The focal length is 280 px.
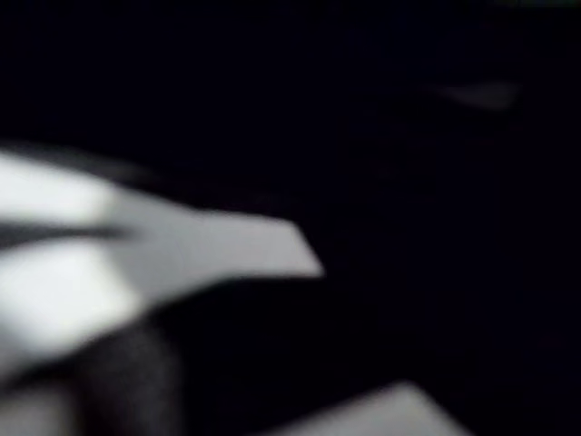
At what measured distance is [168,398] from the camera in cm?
9.2

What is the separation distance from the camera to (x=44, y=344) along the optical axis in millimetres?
118

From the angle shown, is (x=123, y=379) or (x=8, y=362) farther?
(x=8, y=362)

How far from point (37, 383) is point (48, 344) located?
0.05 metres

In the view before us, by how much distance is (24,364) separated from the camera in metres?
0.10

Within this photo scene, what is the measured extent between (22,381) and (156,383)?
0.117 ft

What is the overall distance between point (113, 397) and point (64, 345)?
0.06 metres

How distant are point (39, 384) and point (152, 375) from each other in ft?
0.10

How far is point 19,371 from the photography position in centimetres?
8.7

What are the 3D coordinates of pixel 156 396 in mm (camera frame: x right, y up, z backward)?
(-44, -51, -89)

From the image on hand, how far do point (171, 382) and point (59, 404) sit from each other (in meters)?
0.03

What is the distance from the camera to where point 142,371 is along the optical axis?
0.09 meters

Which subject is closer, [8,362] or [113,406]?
[113,406]

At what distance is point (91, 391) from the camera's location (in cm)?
8.2

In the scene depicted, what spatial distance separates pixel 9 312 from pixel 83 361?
0.07 metres

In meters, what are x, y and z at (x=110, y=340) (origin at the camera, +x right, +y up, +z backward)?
(-0.060, -0.034, -0.091)

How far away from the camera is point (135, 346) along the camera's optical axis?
9.4 centimetres

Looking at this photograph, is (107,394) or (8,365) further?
(8,365)

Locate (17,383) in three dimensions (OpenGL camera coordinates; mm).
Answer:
(-78, -42, -78)

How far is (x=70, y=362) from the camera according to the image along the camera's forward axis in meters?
0.08

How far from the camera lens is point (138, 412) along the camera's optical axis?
84 millimetres
